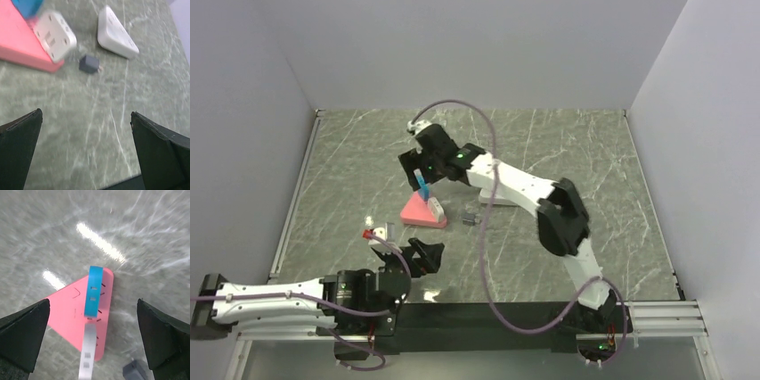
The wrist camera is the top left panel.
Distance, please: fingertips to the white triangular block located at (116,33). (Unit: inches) 11 inches
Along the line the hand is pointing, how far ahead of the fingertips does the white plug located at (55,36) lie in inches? 5 inches
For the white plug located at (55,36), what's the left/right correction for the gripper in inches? left 2 inches
